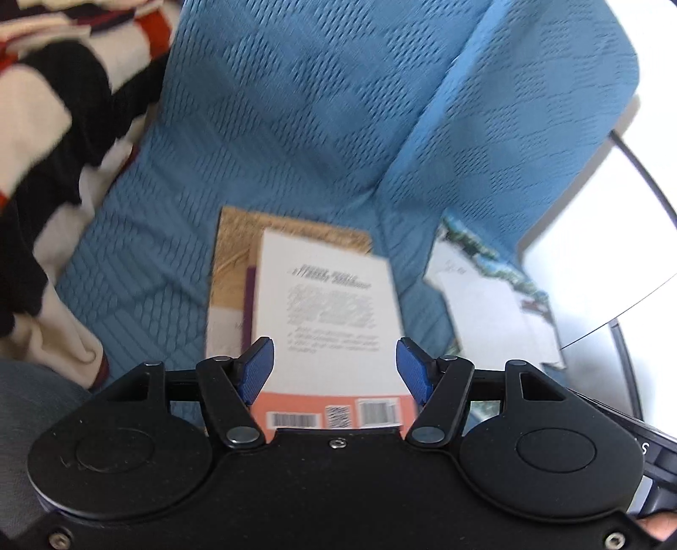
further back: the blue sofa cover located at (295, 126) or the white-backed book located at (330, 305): The blue sofa cover
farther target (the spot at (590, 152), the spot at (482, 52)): The spot at (590, 152)
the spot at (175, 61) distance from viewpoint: 303 millimeters
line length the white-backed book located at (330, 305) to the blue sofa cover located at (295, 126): 261 millimeters
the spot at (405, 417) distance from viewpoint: 258 millimeters
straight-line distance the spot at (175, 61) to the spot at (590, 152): 710 millimeters
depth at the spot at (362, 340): 287 millimeters
